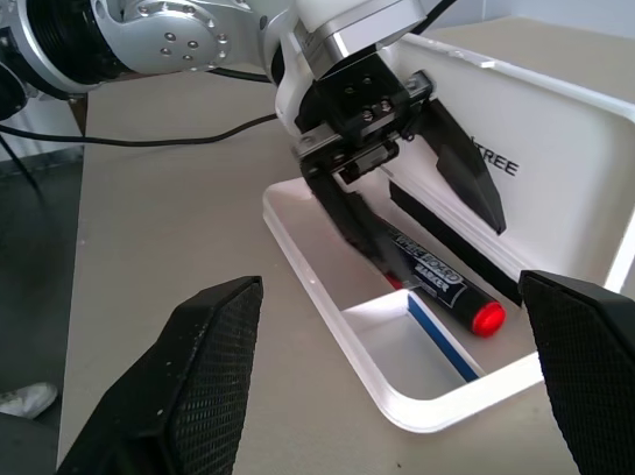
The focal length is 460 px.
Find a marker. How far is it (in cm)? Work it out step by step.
Position in the image: (477, 311)
Opposite edges: (427, 292), (447, 265)
Size in the image = sqrt((447 - 427)^2 + (292 - 265)^2) = 34 px
Real size ≈ 1.9 cm
Distance from the camera = focal length * real size / size in the image = 460 * 1.9 / 34 = 25.7 cm
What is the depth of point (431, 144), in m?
0.253
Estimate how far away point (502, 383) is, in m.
0.201
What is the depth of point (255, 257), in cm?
29.8
